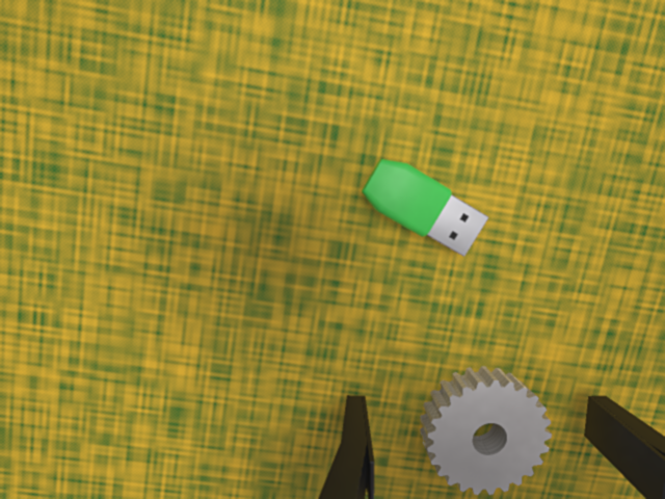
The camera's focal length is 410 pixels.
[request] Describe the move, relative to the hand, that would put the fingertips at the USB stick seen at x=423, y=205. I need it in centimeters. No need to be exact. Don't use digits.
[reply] left by two centimetres, up by six centimetres, back by zero centimetres
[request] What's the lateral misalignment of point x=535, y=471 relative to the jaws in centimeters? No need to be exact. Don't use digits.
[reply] right by two centimetres
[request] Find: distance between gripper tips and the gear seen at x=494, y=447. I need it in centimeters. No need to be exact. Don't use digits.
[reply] one centimetre
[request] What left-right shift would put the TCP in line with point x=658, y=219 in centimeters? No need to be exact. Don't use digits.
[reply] right by five centimetres
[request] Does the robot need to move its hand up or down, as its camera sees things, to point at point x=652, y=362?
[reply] up
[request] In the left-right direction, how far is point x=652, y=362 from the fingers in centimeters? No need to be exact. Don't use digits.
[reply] right by five centimetres
